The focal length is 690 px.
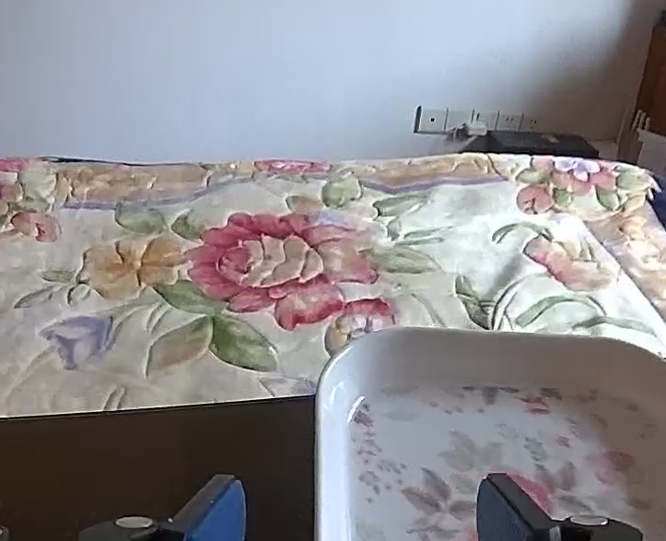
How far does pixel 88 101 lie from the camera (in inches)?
68.83

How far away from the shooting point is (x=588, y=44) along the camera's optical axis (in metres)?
1.890

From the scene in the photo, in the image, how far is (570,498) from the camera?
20.9 centimetres

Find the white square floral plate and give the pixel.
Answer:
(520, 466)

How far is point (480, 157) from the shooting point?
125.9 cm

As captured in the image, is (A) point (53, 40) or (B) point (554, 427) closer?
(B) point (554, 427)

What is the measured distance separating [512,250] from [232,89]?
105.9 centimetres

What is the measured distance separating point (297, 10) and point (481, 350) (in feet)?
5.399

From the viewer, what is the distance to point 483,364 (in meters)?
0.251

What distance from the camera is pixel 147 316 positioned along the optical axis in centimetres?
82.2

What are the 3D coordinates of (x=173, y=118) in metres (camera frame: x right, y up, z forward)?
(-0.436, 0.419, 1.824)

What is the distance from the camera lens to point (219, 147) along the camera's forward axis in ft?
6.225

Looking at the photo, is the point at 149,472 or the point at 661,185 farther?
the point at 661,185

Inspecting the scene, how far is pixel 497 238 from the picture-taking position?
41.47 inches

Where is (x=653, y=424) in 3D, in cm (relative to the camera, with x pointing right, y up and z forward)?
(12.0, -5.6, 23.3)

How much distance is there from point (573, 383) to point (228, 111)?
67.23 inches

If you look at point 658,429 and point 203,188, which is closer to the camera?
point 658,429

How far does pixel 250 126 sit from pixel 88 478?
1744mm

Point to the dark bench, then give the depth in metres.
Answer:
(64, 476), 0.208 metres
